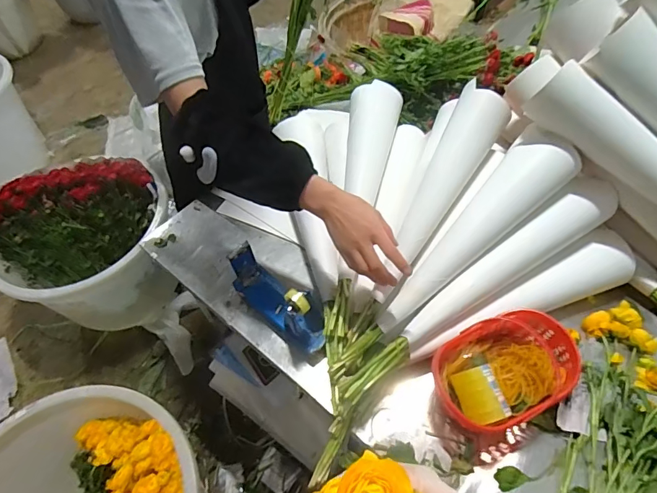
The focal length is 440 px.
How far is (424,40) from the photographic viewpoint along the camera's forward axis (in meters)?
1.143

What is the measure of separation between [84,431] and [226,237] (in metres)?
0.661

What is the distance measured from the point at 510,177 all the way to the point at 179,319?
1355 mm

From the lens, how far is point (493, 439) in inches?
25.26

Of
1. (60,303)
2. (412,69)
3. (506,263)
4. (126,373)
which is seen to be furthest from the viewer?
(126,373)

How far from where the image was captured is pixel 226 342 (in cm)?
121.0

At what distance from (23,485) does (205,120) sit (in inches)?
40.57

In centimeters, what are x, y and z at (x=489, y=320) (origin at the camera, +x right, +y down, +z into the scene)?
(24.6, 11.3, 67.3)

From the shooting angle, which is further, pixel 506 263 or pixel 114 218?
pixel 114 218

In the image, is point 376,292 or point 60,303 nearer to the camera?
point 376,292

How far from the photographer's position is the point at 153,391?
151.6 cm

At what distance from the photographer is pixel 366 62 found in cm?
121.2

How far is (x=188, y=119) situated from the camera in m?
0.606

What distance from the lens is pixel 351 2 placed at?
6.452 feet

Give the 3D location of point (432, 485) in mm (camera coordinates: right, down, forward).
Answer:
(57, 132, 243)

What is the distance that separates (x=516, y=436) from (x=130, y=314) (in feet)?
4.407

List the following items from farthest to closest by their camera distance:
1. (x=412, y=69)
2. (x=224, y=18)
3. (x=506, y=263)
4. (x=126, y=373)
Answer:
1. (x=126, y=373)
2. (x=412, y=69)
3. (x=224, y=18)
4. (x=506, y=263)

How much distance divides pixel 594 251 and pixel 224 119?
614 mm

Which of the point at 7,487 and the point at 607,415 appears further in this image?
the point at 7,487

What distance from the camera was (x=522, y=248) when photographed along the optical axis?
0.683 meters

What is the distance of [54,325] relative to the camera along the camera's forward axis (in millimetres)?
1712

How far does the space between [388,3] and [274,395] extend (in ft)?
6.002

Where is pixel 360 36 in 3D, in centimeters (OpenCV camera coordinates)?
(15.1, -98.7, 206.6)
